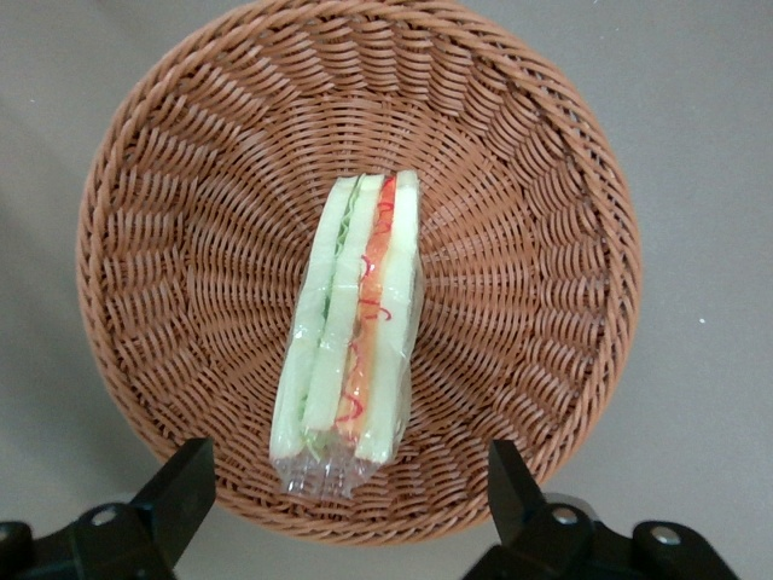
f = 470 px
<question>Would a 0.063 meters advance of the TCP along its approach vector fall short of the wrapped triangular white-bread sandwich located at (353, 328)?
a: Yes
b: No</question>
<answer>b</answer>
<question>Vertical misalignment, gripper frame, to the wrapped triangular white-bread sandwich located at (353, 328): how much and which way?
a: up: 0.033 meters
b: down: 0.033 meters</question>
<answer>a</answer>
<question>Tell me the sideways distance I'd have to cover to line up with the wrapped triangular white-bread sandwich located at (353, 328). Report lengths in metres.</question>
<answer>Left: 0.003 meters</answer>
